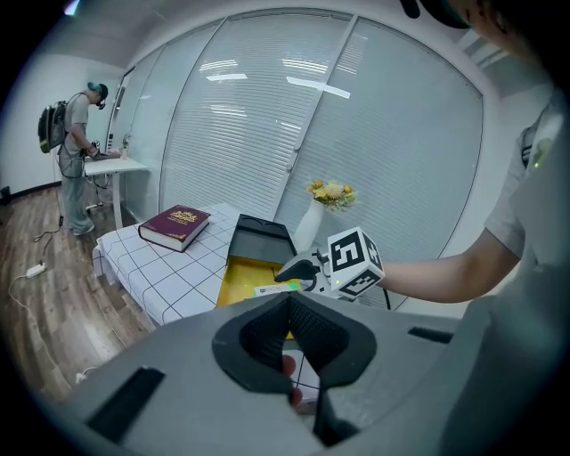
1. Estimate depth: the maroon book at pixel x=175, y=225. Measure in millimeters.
About 348 millimeters
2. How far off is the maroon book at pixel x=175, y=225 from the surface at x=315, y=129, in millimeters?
About 723 millimeters
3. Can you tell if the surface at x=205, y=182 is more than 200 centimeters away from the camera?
No
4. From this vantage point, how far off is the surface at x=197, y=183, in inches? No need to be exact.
About 32 inches
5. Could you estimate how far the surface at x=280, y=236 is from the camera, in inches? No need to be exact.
About 19 inches
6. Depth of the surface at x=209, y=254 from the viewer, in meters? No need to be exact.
About 0.37 meters
